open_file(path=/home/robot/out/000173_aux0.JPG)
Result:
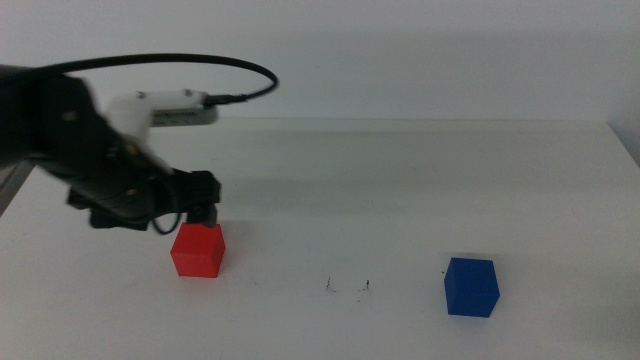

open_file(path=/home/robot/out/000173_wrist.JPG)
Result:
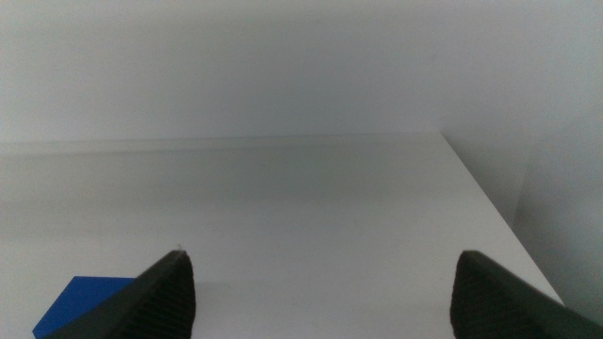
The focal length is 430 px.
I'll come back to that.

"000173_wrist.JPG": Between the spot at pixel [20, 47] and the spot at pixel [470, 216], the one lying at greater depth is the spot at pixel [20, 47].
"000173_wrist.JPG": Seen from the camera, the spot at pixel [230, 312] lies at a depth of 34.6 centimeters.
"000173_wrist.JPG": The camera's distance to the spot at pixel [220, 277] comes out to 38.1 centimeters.
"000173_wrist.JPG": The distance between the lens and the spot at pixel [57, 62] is 60.8 centimeters.
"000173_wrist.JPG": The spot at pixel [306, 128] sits 66.4 centimeters from the camera.
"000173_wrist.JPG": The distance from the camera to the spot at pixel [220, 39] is 59.6 centimeters.
